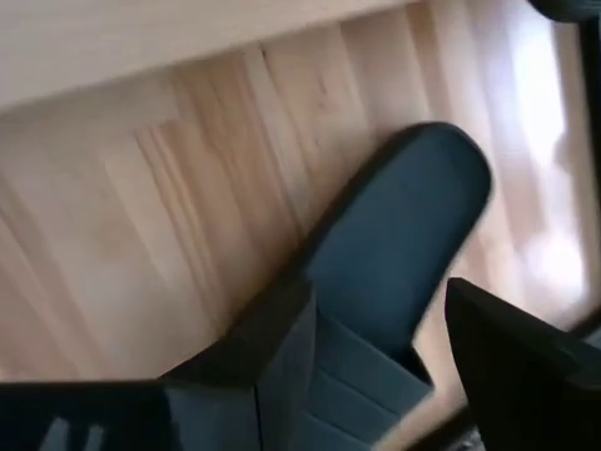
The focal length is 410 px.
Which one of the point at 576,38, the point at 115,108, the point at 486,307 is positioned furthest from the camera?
the point at 576,38

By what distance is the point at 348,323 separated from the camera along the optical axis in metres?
0.226

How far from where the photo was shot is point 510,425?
0.069 meters

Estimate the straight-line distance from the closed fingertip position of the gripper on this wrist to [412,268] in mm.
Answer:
129

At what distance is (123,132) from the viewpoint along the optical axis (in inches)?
7.69

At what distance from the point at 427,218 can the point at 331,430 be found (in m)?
0.126

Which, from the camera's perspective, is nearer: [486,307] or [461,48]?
[486,307]

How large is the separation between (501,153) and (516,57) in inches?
2.59

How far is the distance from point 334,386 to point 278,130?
0.449 feet

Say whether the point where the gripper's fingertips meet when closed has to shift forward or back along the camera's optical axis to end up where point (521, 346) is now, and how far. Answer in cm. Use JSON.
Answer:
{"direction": "back", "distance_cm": 4.2}

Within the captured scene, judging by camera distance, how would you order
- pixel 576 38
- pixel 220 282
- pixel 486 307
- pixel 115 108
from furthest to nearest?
1. pixel 576 38
2. pixel 220 282
3. pixel 115 108
4. pixel 486 307

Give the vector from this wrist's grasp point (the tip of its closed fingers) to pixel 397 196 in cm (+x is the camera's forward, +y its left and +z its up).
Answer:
(11.1, -3.0, 3.5)

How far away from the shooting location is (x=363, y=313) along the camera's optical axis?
0.228m

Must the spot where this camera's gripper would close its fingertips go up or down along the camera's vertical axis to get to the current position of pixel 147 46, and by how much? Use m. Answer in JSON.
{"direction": "up", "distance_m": 0.083}

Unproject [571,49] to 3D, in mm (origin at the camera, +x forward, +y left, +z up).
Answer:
(275, -200, 130)

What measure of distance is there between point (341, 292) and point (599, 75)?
10.18 inches

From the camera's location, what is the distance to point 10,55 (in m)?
0.140

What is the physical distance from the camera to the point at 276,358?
0.066m

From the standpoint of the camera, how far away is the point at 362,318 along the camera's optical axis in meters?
0.228

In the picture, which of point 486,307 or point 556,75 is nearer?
point 486,307

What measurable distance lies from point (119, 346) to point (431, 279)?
171mm

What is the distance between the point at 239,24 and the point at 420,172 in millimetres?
118

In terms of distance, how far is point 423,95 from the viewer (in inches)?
9.52

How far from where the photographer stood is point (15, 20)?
0.139 meters

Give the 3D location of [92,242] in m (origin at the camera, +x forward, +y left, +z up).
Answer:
(0.200, 0.096, -0.008)

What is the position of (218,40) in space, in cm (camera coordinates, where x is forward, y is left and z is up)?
(15.9, 3.1, 7.1)

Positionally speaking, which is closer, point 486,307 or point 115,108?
point 486,307
